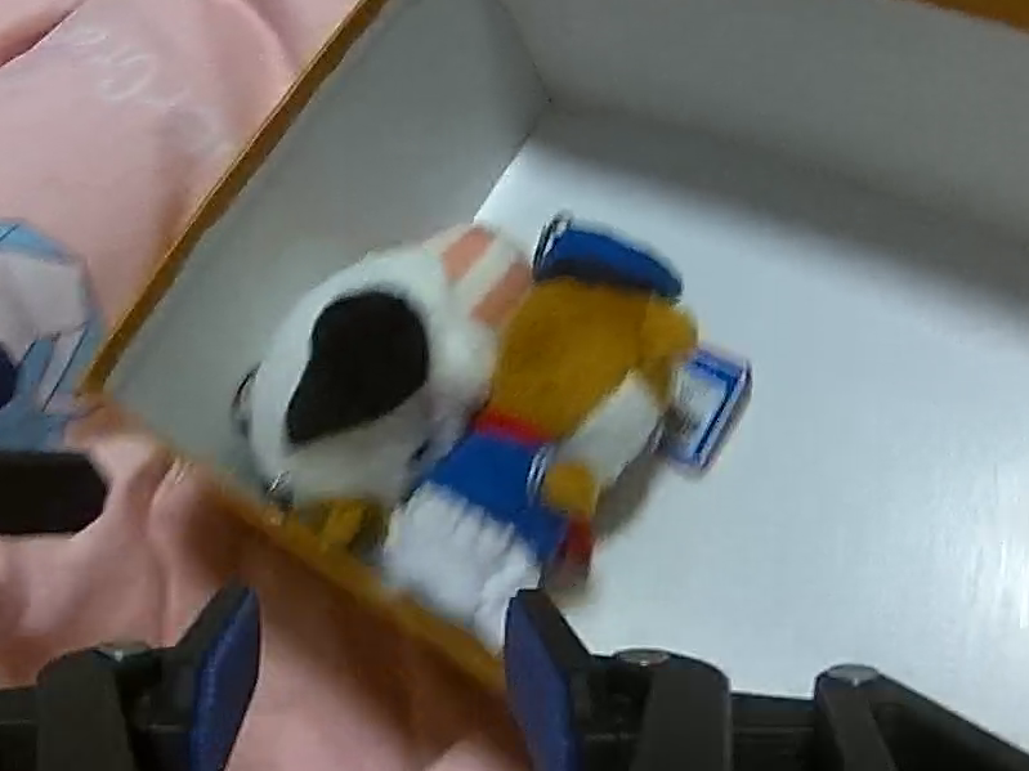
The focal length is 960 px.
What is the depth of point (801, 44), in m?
0.264
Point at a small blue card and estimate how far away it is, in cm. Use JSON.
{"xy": [712, 384], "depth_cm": 29.5}
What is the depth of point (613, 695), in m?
0.097
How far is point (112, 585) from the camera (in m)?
0.318
